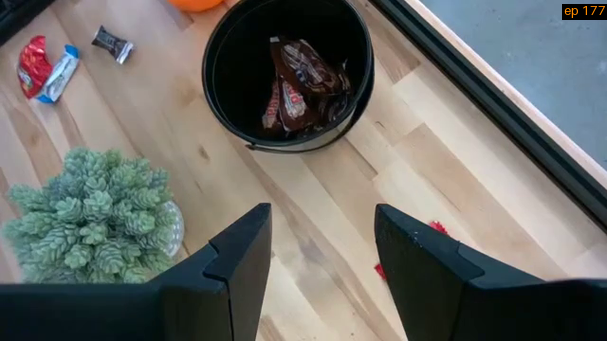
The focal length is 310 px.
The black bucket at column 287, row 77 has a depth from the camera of 0.317 m.
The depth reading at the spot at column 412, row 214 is 0.322 m.
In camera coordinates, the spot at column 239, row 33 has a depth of 0.291 m.
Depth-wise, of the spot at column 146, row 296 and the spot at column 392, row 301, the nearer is the spot at column 146, row 296.
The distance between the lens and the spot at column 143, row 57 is 0.425 m.
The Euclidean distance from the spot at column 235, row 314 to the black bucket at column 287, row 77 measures 0.280 m.
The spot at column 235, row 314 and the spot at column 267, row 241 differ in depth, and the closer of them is the spot at column 235, row 314.
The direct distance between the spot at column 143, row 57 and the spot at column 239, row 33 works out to 0.212 m.
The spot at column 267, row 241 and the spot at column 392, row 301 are 0.264 m apart.
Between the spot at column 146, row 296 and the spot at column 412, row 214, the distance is 0.318 m.
